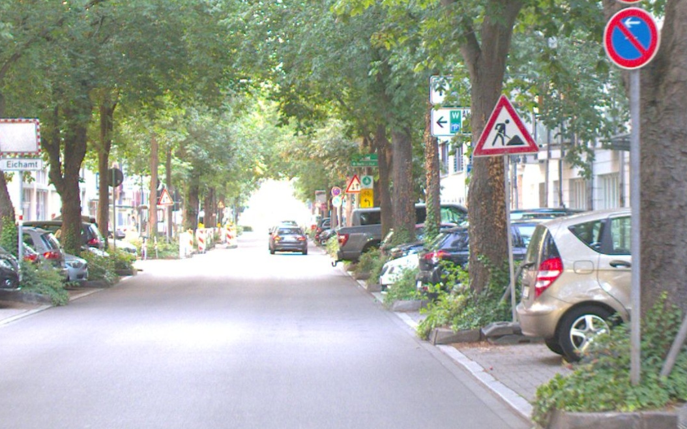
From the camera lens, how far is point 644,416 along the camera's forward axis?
588 inches

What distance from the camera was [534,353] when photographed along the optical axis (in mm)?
23519

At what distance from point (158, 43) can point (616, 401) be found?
133 ft

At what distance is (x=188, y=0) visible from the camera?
177ft

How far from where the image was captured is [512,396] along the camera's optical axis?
61.4ft

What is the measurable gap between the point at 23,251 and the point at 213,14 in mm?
10353

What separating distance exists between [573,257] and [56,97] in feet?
93.3

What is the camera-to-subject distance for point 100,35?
177ft

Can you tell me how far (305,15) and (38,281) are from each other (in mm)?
7814

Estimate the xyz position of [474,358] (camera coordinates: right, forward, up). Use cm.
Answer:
(136, 2313, -148)

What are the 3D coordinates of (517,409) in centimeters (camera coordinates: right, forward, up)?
(134, 1729, -150)

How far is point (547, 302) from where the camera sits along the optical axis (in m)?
23.7

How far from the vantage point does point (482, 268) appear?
30201mm

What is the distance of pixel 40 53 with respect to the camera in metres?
45.0

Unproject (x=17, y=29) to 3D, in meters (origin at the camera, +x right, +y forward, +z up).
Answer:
(-6.59, 45.16, 3.72)

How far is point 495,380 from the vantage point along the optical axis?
20.6 meters

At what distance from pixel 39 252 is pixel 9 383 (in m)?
24.7
